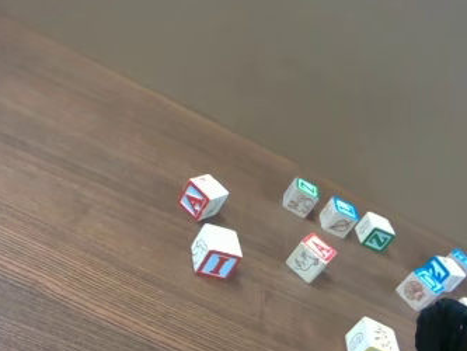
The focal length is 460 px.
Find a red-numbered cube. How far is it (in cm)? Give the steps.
Position in the image: (204, 195)
Endpoints: (189, 212), (217, 180)
Size in the image = sqrt((217 - 189)**2 + (212 - 180)**2) = 43 px
Real size ~ 3.9 cm
Depth = focal length * real size / size in the image = 460 * 3.9 / 43 = 41.7 cm
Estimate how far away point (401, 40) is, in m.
0.55
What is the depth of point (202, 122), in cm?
60.8
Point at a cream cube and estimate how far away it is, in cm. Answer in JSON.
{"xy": [372, 346], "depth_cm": 34.5}
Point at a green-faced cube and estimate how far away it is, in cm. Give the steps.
Position in the image: (375, 232)
Endpoints: (358, 223), (392, 240)
Size in the image = sqrt((392 - 358)**2 + (240 - 223)**2) = 38 px
Real size ~ 4.2 cm
Depth = focal length * real size / size in the image = 460 * 4.2 / 38 = 50.8 cm
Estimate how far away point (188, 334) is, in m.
0.31
